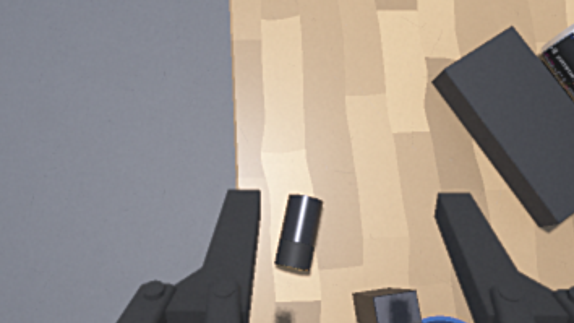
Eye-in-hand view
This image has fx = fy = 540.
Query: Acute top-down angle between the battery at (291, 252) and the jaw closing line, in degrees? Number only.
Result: 79
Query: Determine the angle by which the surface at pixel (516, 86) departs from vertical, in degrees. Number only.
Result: 90
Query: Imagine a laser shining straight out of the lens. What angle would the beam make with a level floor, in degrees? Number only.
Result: 78
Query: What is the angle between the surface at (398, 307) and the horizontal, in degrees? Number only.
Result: 0
